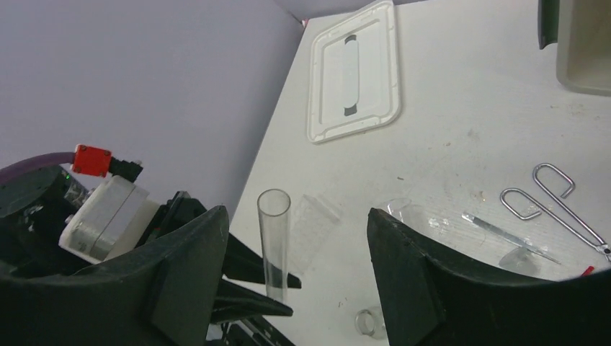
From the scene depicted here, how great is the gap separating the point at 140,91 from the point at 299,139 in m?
0.342

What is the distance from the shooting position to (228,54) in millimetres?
741

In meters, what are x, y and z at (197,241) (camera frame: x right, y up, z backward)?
(-0.036, -0.023, -0.105)

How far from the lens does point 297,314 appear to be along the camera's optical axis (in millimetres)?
584

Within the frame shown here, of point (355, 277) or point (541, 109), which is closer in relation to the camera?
point (541, 109)

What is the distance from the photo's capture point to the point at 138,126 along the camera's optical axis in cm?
63.5

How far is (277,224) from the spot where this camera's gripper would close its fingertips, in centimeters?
3.0

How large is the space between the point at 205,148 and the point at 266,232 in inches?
24.10

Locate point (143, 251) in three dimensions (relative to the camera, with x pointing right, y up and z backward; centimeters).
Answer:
(-4.6, -2.3, -8.9)

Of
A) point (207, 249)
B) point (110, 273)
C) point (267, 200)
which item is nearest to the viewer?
point (110, 273)

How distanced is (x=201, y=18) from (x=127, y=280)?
2.413ft

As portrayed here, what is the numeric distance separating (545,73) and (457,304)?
512mm

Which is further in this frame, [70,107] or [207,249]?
[70,107]

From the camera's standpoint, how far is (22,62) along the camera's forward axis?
0.495 m

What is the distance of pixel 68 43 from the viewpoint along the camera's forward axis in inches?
20.81

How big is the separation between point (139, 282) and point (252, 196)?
0.706m

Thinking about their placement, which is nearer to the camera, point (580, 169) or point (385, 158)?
point (580, 169)

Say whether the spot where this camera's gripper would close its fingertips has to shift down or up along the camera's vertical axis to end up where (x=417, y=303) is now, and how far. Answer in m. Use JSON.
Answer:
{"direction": "down", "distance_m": 0.018}

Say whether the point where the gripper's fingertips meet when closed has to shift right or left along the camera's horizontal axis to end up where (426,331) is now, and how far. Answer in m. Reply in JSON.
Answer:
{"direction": "right", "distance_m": 0.035}

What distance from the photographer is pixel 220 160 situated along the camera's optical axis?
78.3 cm

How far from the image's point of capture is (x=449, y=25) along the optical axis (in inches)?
21.86

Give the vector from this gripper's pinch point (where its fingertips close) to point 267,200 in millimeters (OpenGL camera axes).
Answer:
(-17, 3, -24)

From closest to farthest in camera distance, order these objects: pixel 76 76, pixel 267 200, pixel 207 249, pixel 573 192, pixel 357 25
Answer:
pixel 207 249 < pixel 267 200 < pixel 573 192 < pixel 76 76 < pixel 357 25

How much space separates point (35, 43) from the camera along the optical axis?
50.1cm

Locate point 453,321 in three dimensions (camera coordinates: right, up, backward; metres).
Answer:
(0.032, -0.032, -0.066)

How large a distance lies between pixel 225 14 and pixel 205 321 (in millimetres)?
745

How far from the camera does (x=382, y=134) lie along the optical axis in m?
0.581
